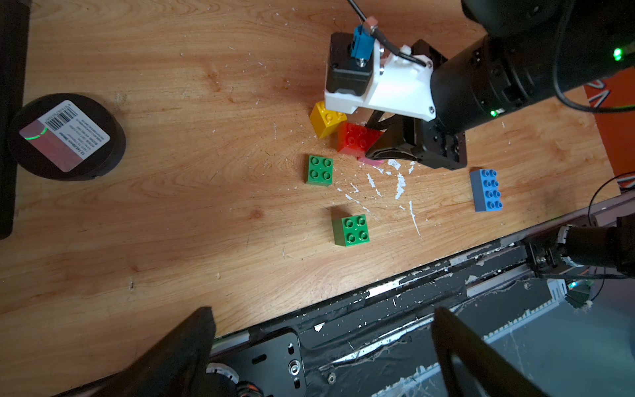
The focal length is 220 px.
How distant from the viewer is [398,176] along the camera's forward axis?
0.332m

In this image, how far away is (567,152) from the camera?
17.56 inches

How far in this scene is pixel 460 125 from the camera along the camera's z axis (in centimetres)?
18.8

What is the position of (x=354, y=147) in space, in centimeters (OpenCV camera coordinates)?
(4.3, -5.4, 28.6)

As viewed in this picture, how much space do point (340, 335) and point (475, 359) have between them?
0.239 metres

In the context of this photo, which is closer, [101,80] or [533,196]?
[101,80]

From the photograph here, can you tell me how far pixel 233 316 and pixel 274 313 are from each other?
0.045m

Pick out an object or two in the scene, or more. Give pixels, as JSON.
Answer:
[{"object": "pink brick", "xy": [369, 161]}]

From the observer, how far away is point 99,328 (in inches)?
8.45

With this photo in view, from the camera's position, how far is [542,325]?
0.361 m

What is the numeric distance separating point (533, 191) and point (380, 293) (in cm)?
34.8

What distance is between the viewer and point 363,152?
29.1cm

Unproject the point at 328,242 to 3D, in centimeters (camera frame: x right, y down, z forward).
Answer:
(1.0, 6.1, 28.8)

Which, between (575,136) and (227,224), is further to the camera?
(575,136)

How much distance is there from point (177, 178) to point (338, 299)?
236 mm

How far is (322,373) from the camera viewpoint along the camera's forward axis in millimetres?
261

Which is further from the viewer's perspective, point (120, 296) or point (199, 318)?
point (120, 296)

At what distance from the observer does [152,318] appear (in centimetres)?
22.7
